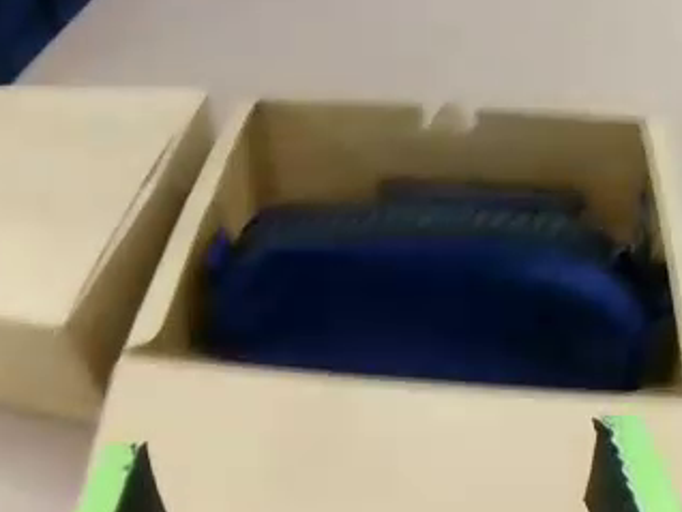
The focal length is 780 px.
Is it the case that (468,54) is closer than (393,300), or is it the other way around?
(393,300)

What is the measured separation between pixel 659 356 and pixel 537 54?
1.109ft

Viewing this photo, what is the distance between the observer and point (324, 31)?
640mm

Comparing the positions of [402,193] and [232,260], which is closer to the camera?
[232,260]

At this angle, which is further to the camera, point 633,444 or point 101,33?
point 101,33

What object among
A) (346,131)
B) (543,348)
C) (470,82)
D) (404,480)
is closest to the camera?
(404,480)

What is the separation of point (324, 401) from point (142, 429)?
7.3 cm

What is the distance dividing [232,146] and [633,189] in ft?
0.743

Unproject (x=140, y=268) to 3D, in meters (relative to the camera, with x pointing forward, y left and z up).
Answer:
(0.390, 0.103, -0.007)

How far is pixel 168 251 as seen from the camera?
35.2 cm

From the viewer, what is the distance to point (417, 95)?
22.26 inches

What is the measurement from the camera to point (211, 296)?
1.197ft

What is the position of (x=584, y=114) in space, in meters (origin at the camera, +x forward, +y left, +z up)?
(0.405, -0.133, 0.077)

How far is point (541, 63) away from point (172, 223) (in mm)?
327

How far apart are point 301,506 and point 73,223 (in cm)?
18.4

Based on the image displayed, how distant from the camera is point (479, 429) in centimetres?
28.3

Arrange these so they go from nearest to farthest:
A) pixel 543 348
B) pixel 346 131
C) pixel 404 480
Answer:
pixel 404 480 < pixel 543 348 < pixel 346 131

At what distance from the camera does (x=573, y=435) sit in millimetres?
278

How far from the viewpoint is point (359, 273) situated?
345 mm

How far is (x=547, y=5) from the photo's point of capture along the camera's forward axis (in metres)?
0.649

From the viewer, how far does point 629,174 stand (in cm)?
41.9

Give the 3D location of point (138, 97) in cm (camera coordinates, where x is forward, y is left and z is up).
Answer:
(44.5, 12.1, 9.4)

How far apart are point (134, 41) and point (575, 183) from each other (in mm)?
419
